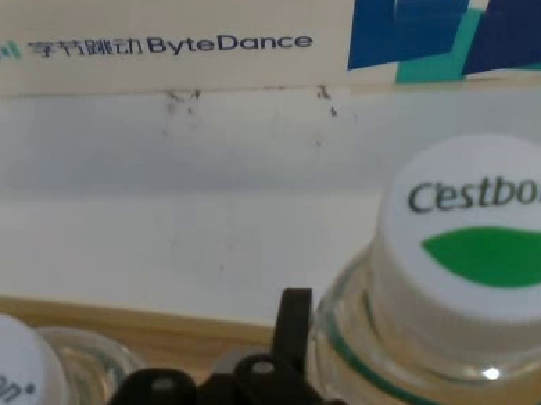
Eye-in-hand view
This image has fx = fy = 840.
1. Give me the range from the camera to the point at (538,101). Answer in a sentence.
In camera coordinates, the point at (538,101) has a depth of 40.3 centimeters.
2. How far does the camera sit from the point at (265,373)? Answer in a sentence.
The z-distance from the camera to the point at (265,373) is 13.6 centimeters.
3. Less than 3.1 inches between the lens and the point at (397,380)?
no
